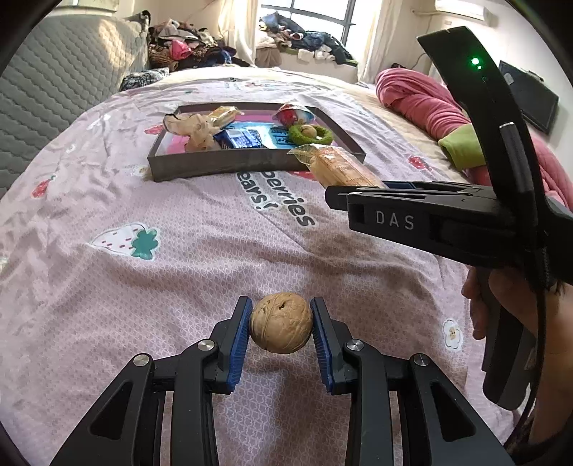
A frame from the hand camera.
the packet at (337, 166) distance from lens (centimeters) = 17
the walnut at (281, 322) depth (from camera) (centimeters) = 10
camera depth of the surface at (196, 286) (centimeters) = 15
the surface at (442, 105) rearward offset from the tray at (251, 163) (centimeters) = 29
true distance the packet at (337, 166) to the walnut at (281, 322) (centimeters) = 13
